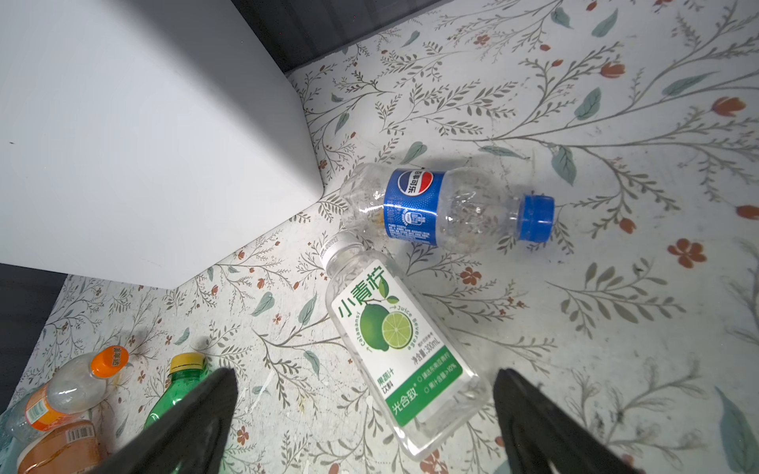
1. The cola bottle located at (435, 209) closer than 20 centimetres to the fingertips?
Yes.
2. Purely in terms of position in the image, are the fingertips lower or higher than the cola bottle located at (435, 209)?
Lower.
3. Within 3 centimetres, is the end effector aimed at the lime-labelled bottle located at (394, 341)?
No.
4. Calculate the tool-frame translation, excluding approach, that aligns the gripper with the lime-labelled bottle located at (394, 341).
Right by 2.2 centimetres / down by 5.8 centimetres.
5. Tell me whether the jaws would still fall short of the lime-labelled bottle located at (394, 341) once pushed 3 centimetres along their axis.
Yes.
